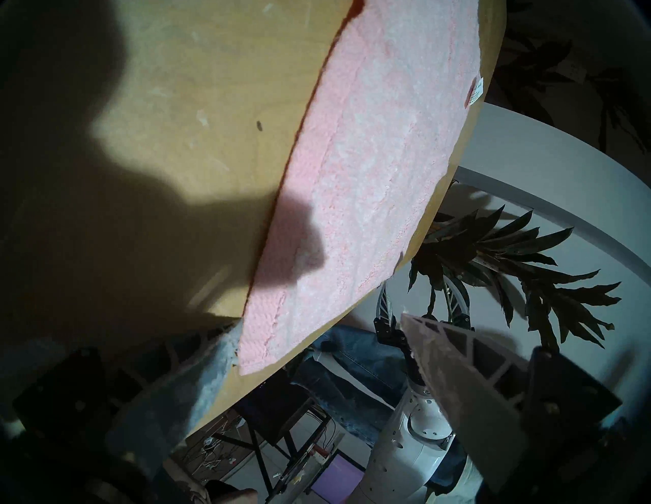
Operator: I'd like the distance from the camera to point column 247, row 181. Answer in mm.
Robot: I'd say 84 millimetres.
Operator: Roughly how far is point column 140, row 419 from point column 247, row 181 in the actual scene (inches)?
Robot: ~3.0 inches
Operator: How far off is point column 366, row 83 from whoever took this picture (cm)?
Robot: Maybe 10.3 centimetres.
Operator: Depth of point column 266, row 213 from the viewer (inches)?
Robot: About 3.9 inches from the camera.
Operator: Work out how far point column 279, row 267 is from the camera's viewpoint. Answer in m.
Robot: I'd say 0.121 metres.
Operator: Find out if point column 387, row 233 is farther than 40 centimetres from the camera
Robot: no
